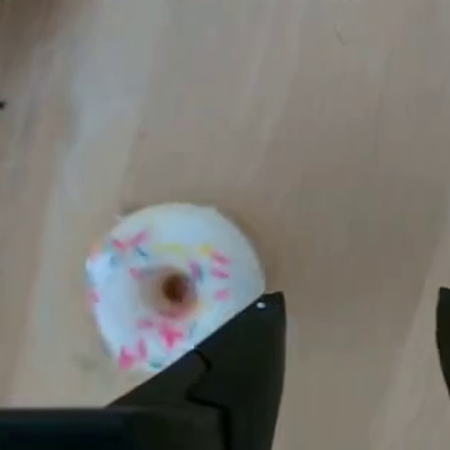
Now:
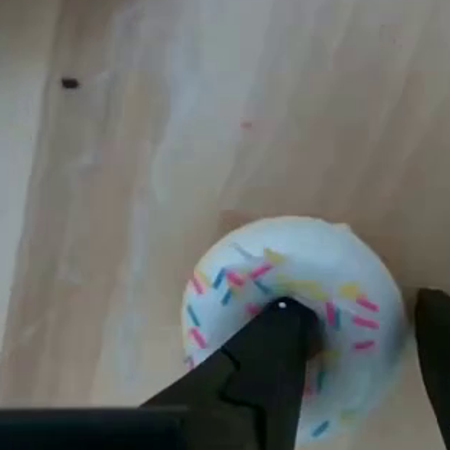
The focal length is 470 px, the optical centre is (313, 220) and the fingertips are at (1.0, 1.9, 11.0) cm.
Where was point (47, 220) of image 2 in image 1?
out of view
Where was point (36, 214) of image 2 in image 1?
out of view
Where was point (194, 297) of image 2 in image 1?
[94, 268]
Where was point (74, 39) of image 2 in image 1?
[1, 70]
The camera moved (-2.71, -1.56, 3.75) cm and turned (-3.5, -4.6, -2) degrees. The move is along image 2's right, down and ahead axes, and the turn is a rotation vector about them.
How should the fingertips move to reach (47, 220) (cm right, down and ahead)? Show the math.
In image 1: out of view, so can't triangulate
Estimated depth ≈ 12.5 cm
Right of the camera = (x - centre x) · depth / focal length = (47 - 313) · 12.5 / 470 = -7.1 cm
Down from the camera = (y - centre y) · depth / focal length = (220 - 220) · 12.5 / 470 = 0.0 cm
From the fingertips = (right, down, depth) - fingertips = (-7.1, 0.0, 12.5) - (1.0, 1.9, 11.0) = (-8.1, -1.9, 1.5) cm
Between the fingers? no
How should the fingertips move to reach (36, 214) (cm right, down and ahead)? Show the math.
In image 1: out of view, so can't triangulate
Estimated depth ≈ 12.5 cm
Right of the camera = (x - centre x) · depth / focal length = (36 - 313) · 12.5 / 470 = -7.4 cm
Down from the camera = (y - centre y) · depth / focal length = (214 - 220) · 12.5 / 470 = -0.2 cm
From the fingertips = (right, down, depth) - fingertips = (-7.4, -0.2, 12.5) - (1.0, 1.9, 11.0) = (-8.4, -2.1, 1.5) cm
Between the fingers? no
